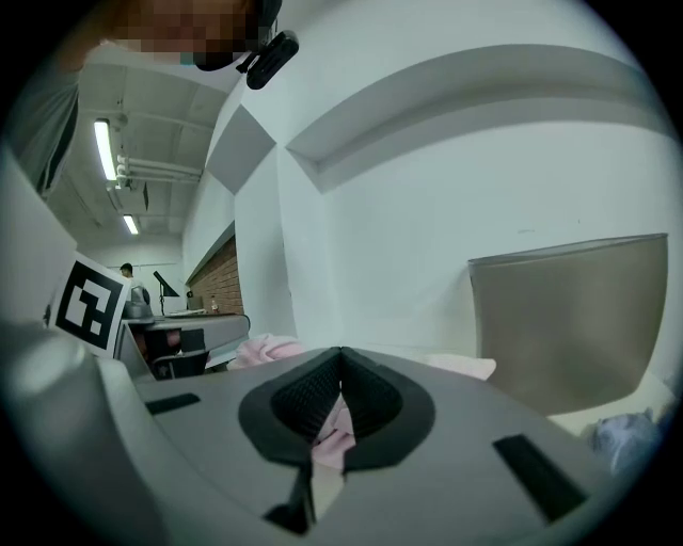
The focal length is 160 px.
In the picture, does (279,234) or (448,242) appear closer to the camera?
(448,242)

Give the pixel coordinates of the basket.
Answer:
(565, 320)

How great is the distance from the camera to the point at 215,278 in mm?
1615

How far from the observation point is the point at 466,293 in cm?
33.5

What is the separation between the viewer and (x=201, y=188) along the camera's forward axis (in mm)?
1569

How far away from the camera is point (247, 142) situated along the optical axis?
447mm

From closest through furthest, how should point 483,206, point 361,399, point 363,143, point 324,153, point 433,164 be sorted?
point 361,399 < point 483,206 < point 433,164 < point 363,143 < point 324,153

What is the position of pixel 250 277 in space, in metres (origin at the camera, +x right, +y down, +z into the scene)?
(-0.356, 0.034, 0.581)

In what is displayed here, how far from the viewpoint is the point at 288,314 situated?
43.2 centimetres

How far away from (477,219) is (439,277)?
175 mm

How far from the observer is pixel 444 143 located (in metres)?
0.326

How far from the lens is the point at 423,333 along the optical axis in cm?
40.2

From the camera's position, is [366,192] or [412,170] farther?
[366,192]

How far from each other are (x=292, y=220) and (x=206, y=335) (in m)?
0.407

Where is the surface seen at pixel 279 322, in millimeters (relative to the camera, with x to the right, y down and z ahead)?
(-194, 167, 470)

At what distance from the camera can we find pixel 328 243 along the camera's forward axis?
0.577 metres

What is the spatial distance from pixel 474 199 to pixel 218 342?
536 millimetres

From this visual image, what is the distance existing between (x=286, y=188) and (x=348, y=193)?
0.669ft
